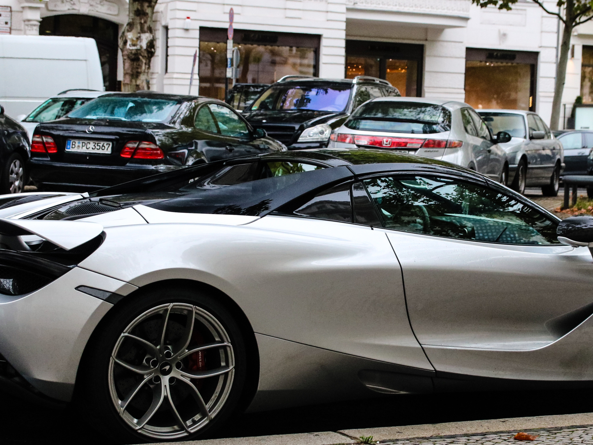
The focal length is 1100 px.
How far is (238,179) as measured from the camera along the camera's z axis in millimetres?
5342

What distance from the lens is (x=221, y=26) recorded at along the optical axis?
34.4m

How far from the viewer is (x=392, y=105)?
15.6 metres

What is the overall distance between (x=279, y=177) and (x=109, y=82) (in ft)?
102

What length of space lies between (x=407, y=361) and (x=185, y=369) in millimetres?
1021

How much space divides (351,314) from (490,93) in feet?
117

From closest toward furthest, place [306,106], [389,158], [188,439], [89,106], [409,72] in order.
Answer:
[188,439]
[389,158]
[89,106]
[306,106]
[409,72]

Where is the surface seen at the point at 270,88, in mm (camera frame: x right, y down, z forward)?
(-481, -2450, 20247)

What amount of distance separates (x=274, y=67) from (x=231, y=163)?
3032cm

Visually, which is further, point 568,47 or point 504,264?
point 568,47

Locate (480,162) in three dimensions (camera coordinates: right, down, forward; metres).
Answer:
(2.71, -0.88, 16.17)

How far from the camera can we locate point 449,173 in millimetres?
5459

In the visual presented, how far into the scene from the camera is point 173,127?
42.9ft

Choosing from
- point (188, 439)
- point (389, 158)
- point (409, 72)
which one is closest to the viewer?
point (188, 439)

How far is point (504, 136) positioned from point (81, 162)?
717 centimetres

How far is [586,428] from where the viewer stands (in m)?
4.78

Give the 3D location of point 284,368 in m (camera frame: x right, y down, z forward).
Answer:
(-0.05, 0.62, 4.72)

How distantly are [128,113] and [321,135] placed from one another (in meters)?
4.18

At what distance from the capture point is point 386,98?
15920mm

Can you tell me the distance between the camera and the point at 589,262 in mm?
5433

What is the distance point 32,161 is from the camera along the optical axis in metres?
13.2

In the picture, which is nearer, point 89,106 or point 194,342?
point 194,342
